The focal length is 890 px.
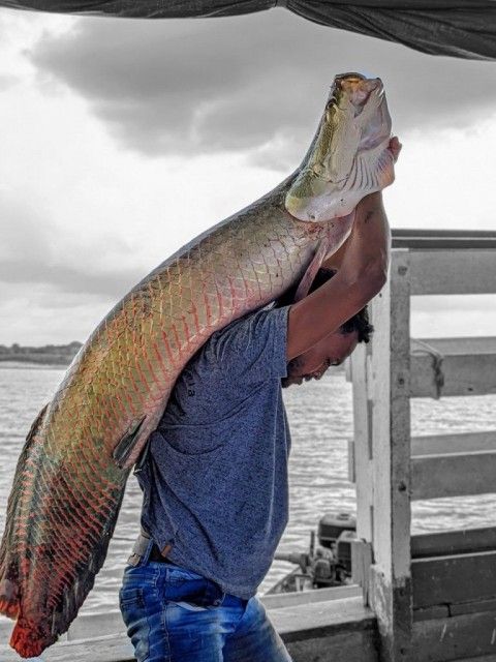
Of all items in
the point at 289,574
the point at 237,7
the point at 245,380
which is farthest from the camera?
the point at 289,574

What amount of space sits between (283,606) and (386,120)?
2.52 m

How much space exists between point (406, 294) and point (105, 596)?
216 inches

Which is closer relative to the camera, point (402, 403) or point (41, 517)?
point (41, 517)

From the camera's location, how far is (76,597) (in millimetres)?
2006

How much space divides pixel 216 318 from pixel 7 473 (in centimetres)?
1555

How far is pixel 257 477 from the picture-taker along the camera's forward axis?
195 centimetres

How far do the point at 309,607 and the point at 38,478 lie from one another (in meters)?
1.85

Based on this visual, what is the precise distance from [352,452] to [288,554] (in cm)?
315

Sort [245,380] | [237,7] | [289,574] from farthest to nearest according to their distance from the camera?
1. [289,574]
2. [237,7]
3. [245,380]

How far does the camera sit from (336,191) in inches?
69.9

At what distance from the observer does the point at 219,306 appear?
186cm

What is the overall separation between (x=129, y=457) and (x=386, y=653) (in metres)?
1.89

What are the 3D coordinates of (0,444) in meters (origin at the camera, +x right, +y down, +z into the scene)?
(-6.47, 2.96, 23.23)

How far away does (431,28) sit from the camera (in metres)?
3.53

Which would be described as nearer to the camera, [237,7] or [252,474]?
[252,474]

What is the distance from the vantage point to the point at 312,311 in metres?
1.80

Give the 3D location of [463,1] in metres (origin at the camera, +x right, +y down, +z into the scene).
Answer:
(0.85, -1.31, 3.53)

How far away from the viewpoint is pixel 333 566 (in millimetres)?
5574

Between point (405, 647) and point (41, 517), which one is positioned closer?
point (41, 517)

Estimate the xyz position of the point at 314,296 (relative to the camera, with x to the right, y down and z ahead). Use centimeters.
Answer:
(14, -7, 181)

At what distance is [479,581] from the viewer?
137 inches

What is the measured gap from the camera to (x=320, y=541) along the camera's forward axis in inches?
249
